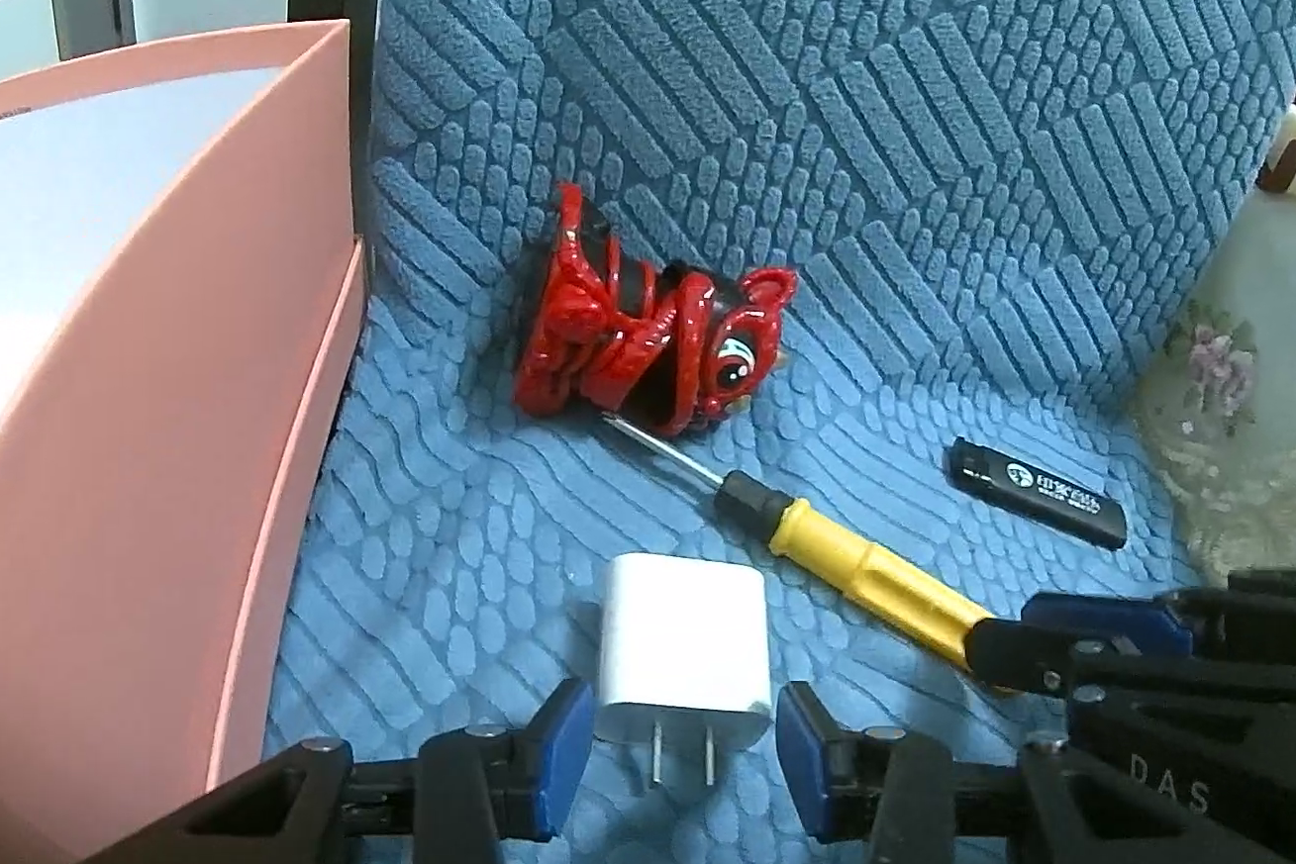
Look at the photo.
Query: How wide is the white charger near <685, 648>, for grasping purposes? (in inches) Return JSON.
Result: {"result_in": 1.4}
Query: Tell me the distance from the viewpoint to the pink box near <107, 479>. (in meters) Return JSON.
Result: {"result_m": 0.088}
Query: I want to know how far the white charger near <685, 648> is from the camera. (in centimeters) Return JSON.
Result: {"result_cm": 15.3}
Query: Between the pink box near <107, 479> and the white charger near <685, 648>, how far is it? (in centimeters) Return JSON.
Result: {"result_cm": 11.5}
